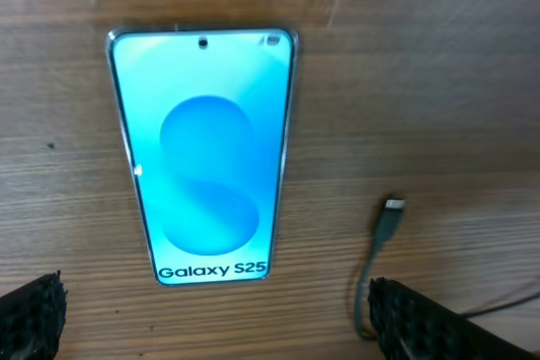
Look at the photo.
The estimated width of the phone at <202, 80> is 0.072 metres.
